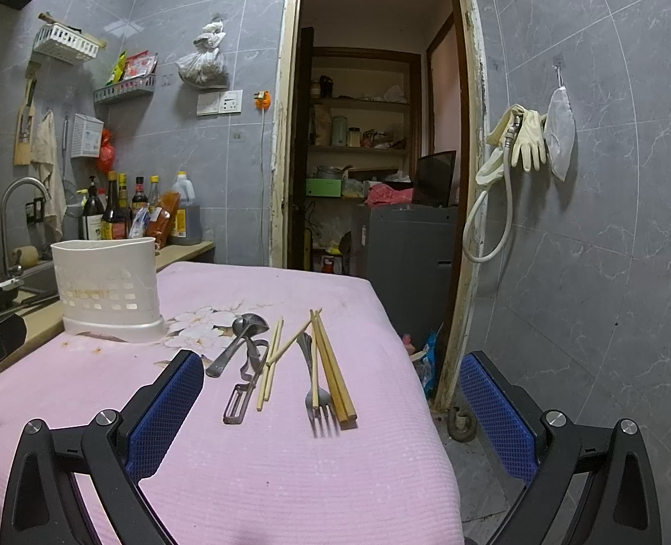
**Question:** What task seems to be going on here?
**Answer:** The gripper seems to be about to sort the utensils on the table, perhaps into a holder.

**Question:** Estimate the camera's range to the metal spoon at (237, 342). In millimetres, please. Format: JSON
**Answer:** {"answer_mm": 366}

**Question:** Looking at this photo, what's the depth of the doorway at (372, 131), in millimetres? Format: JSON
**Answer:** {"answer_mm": 2141}

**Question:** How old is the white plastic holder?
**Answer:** Can't tell from the photo.

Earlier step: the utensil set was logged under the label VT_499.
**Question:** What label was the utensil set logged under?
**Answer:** The utensil set was logged under VT_499.

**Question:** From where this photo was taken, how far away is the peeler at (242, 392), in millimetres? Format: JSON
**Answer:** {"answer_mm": 267}

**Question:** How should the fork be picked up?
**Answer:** By the handle, avoiding the prongs.

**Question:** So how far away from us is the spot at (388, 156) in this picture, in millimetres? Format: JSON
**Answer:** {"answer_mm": 2172}

